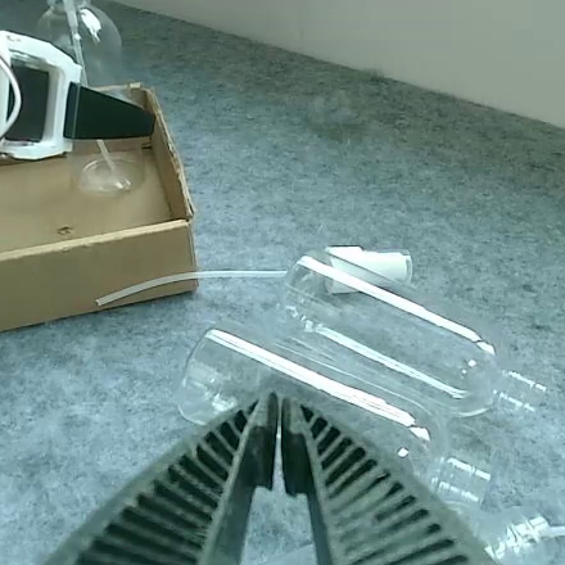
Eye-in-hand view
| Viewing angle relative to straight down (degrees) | 47 |
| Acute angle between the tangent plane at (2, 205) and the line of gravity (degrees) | 90 |
